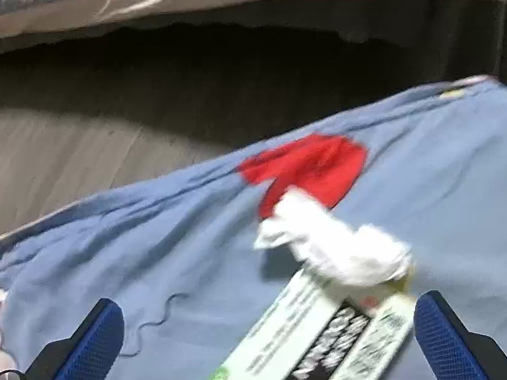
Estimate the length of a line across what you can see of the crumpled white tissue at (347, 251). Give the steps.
Actual size ≈ 8.2 cm
Edges: (271, 215), (402, 278)
Apparent size = sqrt((402 - 271)^2 + (278 - 215)^2) = 145 px
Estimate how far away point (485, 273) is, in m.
0.212
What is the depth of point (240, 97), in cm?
64.4
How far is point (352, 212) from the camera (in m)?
0.246
